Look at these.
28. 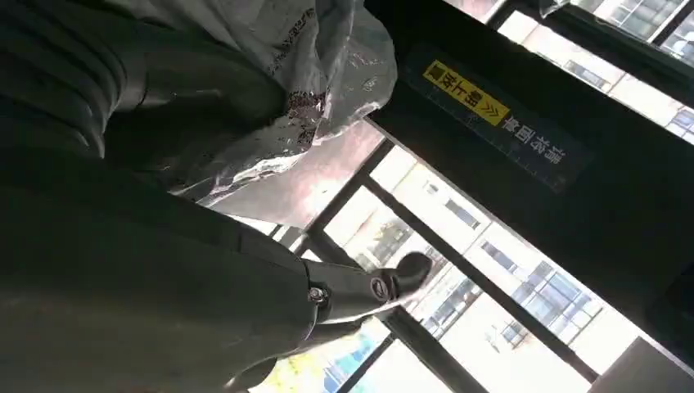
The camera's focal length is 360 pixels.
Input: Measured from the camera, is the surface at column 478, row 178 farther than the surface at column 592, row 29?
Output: no
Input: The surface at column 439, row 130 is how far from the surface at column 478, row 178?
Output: 6.2 centimetres
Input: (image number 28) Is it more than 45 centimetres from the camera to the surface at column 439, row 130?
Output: no
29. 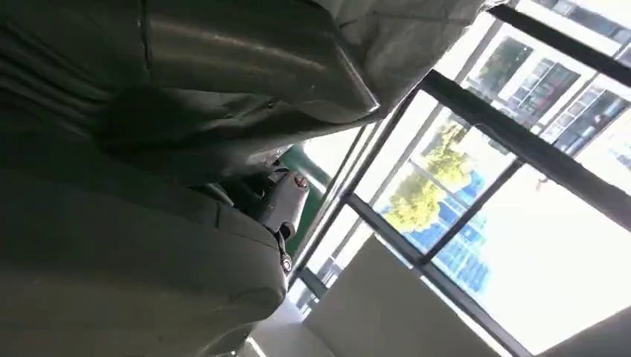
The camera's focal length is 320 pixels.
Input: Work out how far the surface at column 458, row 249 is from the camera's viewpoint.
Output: 272.3 centimetres
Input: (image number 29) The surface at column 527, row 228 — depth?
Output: 238.6 centimetres
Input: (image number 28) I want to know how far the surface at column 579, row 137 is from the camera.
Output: 31.5 centimetres
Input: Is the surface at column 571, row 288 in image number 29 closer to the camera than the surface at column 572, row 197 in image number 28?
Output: no
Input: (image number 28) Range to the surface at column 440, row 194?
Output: 274.1 centimetres
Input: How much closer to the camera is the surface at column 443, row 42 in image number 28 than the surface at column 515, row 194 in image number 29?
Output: 202.5 centimetres
